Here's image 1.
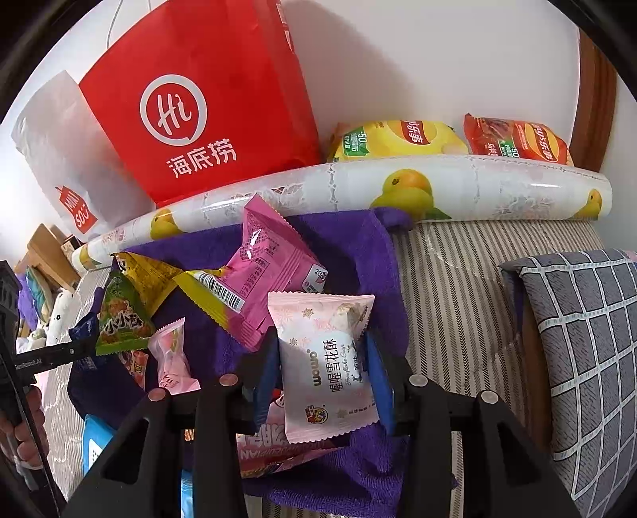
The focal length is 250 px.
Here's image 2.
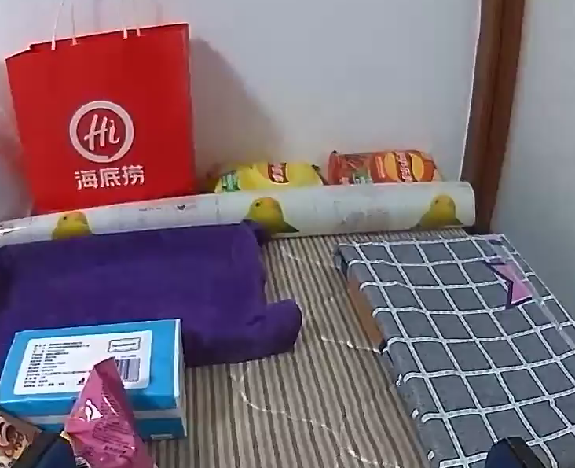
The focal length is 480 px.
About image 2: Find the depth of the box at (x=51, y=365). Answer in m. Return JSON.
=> {"value_m": 0.350}
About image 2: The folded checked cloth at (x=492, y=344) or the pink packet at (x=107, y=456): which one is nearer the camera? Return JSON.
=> {"value": "pink packet"}
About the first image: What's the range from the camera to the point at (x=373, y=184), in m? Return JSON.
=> {"value_m": 0.182}
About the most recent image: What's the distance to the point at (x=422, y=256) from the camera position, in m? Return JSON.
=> {"value_m": 0.553}
